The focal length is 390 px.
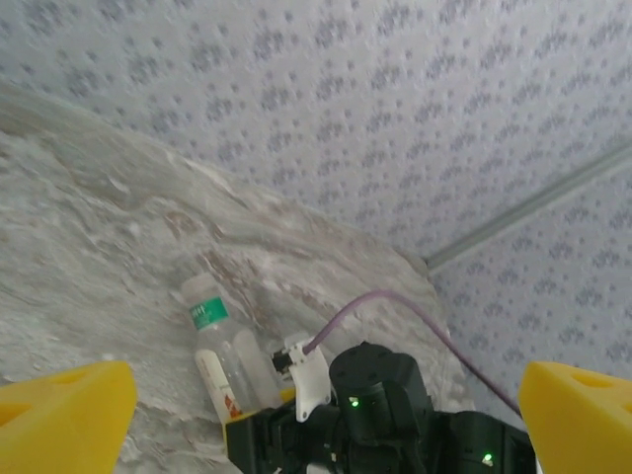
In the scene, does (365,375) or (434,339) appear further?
(434,339)

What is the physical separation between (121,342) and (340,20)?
480mm

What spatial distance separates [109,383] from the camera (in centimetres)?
8.3

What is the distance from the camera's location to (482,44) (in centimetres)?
57.4

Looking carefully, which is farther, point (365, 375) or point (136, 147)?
point (136, 147)

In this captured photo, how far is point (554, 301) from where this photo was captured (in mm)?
839

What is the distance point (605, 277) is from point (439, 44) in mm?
587

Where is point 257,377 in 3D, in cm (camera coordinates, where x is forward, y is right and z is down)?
(44.2, -7.3, 16.0)

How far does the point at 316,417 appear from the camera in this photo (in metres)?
0.366

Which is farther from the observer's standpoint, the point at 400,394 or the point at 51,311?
the point at 51,311

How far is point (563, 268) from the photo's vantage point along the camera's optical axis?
0.843 meters

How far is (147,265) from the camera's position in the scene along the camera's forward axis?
1.603ft

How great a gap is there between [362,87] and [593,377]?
1.924ft

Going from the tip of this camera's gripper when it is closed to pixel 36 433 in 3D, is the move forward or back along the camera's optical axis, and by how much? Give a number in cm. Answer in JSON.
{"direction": "back", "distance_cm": 2.9}

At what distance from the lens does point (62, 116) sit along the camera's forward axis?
20.35 inches

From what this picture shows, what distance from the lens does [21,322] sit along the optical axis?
1.206 feet

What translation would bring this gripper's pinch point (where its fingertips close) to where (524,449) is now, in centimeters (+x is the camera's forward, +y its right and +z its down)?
(20.0, 15.5, 12.7)

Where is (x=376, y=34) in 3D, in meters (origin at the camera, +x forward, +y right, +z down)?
(0.537, 0.078, -0.284)

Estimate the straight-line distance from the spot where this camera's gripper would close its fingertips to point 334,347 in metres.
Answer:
0.565

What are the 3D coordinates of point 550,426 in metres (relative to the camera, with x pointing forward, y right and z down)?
(0.081, 0.049, 0.040)

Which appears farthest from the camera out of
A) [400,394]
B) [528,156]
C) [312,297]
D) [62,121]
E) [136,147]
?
[528,156]

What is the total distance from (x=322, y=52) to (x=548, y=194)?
2.134 ft

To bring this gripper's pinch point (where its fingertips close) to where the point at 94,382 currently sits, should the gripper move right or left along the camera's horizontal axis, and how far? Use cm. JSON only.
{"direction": "left", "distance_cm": 4.8}

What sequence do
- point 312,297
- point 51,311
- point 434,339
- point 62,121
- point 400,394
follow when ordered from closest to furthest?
point 400,394 < point 51,311 < point 62,121 < point 312,297 < point 434,339

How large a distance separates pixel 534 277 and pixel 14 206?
0.954 m

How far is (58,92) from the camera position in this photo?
0.532m

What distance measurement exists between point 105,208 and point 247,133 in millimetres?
255
